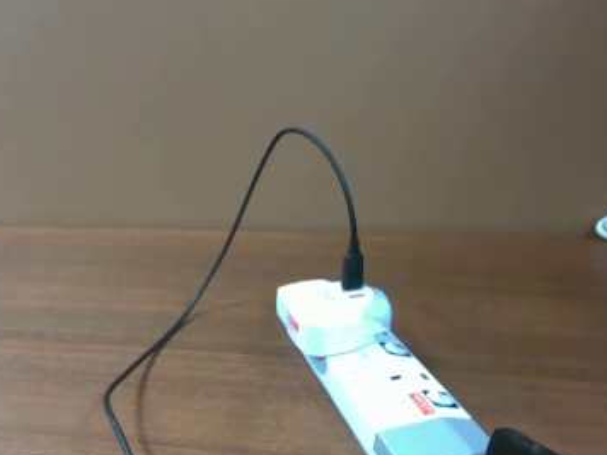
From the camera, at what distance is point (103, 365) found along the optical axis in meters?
0.392

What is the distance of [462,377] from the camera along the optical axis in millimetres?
402

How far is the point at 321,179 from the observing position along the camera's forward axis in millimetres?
610

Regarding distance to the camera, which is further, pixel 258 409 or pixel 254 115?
pixel 254 115

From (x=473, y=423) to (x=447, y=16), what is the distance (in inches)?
14.86

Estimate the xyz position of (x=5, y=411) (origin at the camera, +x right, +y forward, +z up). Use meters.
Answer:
(-0.200, 0.342, -0.125)

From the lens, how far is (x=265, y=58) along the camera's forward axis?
557 millimetres

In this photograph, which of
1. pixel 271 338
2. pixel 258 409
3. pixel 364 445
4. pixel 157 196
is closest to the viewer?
pixel 364 445

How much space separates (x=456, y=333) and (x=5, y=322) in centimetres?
37.2

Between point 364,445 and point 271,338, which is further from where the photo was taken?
point 271,338

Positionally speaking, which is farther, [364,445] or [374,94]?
[374,94]

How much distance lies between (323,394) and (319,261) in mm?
198

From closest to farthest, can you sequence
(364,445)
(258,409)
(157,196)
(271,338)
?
1. (364,445)
2. (258,409)
3. (271,338)
4. (157,196)

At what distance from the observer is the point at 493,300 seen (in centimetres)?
50.0

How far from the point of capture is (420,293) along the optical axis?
0.505 m

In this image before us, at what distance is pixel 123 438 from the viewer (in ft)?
1.074

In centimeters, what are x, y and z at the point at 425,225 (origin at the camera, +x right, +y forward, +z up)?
(13.0, 63.3, 0.1)

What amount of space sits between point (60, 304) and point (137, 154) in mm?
200

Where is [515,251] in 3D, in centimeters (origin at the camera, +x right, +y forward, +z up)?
(20.8, 59.0, -2.5)

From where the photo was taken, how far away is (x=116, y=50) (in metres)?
0.550

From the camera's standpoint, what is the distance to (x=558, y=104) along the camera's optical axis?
58.2 centimetres

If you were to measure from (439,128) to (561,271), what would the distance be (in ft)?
0.585

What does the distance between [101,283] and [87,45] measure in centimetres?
24.7
